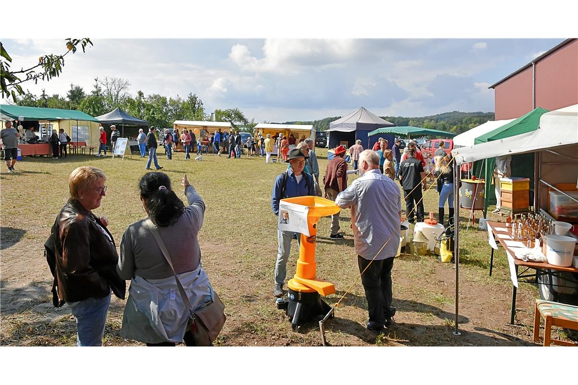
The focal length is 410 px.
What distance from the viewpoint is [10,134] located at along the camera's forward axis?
45.6 ft

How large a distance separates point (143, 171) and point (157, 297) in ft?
46.9

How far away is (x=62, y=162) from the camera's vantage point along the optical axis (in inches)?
706

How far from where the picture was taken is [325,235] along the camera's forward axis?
771 centimetres

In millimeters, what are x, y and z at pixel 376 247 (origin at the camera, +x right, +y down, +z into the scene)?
(816, 515, 3766)

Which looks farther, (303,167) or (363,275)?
(303,167)

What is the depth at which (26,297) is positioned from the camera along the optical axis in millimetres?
4484

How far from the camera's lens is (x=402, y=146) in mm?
31859

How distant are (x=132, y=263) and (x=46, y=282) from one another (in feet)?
10.5

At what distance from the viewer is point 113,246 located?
2.71 metres

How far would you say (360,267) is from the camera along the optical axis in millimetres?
3863

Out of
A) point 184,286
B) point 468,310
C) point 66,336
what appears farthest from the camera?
point 468,310

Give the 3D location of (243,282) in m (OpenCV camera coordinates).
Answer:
(-0.58, 1.15, 5.18)

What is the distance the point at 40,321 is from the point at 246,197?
7856 millimetres

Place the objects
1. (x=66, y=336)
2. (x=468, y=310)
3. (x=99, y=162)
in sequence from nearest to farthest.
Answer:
1. (x=66, y=336)
2. (x=468, y=310)
3. (x=99, y=162)

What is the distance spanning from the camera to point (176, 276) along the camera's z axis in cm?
251

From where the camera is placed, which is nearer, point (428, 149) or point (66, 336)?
point (66, 336)

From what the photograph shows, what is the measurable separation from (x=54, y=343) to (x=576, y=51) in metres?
11.1

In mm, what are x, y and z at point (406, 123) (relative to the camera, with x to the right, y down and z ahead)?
(8894, -5184, 30625)

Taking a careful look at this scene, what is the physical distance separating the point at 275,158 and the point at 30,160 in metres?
12.6

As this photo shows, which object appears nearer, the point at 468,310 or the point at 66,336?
the point at 66,336

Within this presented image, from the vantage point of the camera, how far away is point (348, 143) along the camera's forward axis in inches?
1387

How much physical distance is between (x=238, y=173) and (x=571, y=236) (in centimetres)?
1383
